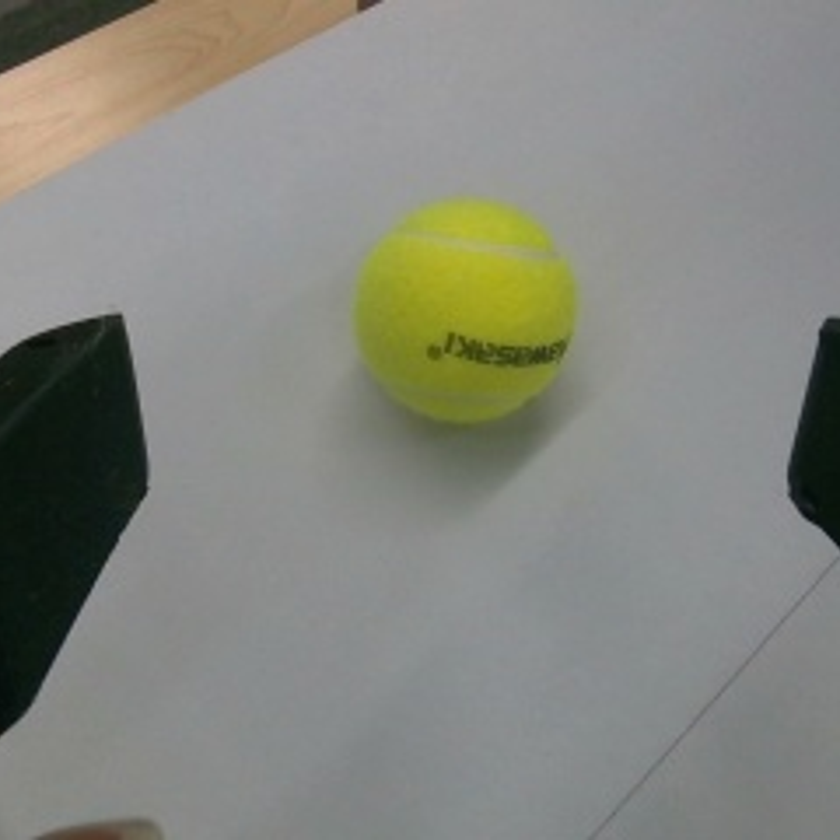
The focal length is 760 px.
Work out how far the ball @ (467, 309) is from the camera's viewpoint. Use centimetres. Approximately 20.1 centimetres.
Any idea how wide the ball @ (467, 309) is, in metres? The ball @ (467, 309): about 0.062 metres.
